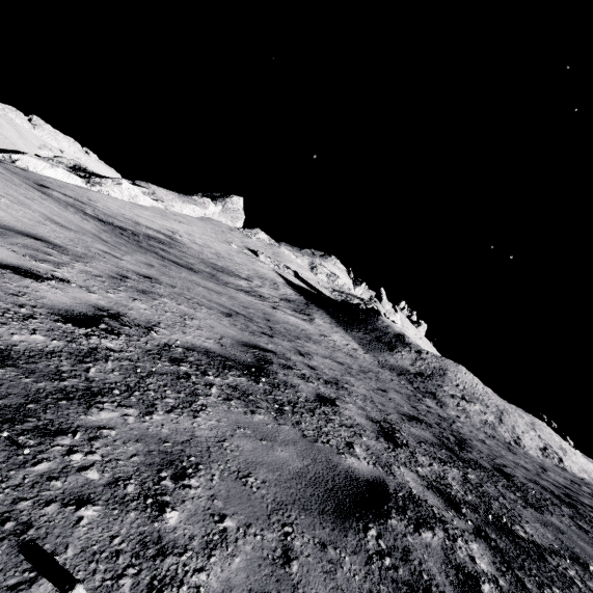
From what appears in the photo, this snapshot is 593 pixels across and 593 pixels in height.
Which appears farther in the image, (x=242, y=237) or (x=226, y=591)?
(x=242, y=237)

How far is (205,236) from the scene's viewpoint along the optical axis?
110ft

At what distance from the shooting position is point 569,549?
11.7 feet

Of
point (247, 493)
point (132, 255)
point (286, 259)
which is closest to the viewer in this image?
point (247, 493)

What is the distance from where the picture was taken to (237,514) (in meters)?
1.74

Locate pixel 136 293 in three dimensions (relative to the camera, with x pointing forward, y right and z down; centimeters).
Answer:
(536, -255, -5)

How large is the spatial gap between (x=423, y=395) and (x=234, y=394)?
1413 centimetres

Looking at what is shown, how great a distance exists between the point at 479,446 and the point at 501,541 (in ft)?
22.0

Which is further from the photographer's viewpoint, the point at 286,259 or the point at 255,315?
the point at 286,259

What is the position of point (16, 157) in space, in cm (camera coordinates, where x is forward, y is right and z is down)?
(2247, -1878, -933)

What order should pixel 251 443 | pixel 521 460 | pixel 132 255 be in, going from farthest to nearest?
pixel 521 460 → pixel 132 255 → pixel 251 443

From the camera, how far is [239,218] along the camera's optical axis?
52.9 meters

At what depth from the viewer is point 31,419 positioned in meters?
1.76

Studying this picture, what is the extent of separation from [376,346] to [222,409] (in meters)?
20.6

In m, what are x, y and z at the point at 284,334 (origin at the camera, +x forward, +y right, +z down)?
(11.15, -0.41, 1.29)

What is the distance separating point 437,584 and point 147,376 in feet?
8.25

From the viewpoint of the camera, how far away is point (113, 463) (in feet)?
5.61

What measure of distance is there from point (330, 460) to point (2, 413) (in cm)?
230

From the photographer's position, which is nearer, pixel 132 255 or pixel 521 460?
pixel 132 255

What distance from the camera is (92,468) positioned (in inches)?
63.6

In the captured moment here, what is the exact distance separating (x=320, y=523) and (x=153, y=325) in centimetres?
326

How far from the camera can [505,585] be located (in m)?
2.30

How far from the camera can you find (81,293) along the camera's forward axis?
4.04 m
